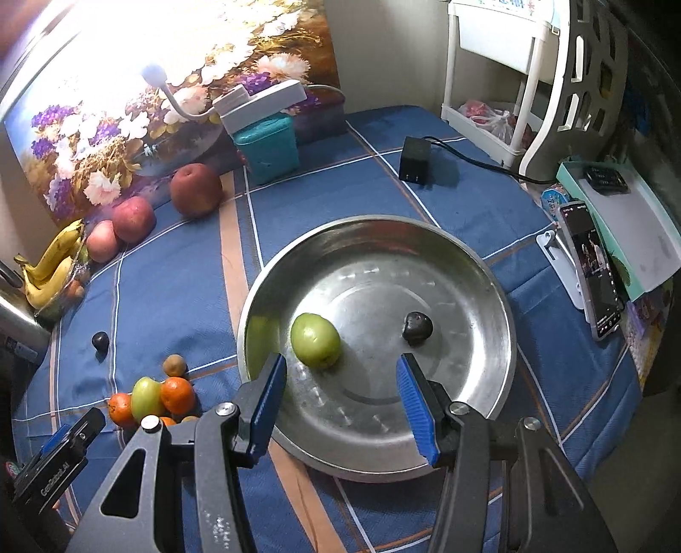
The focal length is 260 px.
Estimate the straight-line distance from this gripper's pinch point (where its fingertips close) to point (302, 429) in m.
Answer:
0.093

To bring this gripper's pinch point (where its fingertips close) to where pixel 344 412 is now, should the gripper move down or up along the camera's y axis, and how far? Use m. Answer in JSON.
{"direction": "down", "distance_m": 0.063}

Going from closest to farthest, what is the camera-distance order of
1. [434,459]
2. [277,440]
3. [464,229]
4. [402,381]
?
[434,459], [402,381], [277,440], [464,229]

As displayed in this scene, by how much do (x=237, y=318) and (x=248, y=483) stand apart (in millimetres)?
159

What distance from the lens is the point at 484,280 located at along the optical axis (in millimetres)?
212

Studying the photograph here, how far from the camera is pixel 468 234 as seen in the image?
27.3 centimetres

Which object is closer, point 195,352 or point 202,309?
point 195,352

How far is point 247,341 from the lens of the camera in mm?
206

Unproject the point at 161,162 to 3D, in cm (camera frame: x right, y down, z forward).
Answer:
(-28.7, -21.1, 31.1)

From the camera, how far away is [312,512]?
6.24 inches

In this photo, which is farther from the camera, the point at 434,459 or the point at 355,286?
the point at 355,286

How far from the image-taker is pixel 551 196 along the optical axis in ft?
0.910

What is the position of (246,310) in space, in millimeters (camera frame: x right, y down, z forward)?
(-80, 15, 216)

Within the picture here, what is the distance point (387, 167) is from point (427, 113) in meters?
0.241

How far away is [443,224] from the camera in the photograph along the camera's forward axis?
11.09 inches

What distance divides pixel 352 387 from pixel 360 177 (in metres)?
0.267

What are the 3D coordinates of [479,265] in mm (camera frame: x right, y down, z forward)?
(129, -25, 216)

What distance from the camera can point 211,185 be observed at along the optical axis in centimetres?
30.4

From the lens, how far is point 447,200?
0.299m

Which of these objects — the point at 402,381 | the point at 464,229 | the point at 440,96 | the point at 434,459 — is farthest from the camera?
the point at 440,96

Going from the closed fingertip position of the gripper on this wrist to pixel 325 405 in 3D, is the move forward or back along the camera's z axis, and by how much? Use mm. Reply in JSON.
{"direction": "forward", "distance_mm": 76}

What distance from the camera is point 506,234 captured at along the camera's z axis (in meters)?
0.269

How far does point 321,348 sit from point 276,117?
0.983ft

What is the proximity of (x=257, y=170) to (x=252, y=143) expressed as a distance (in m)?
0.045

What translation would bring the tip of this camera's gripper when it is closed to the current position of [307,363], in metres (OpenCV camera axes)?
(-0.027, 0.021, 0.076)

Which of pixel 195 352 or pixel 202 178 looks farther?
pixel 202 178

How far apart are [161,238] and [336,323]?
0.977ft
